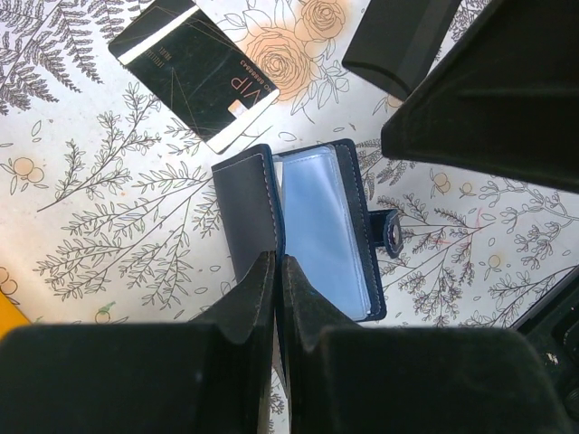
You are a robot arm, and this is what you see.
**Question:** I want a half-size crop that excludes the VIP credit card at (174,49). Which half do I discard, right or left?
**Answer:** Left

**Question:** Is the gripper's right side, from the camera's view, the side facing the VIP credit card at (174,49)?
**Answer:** No

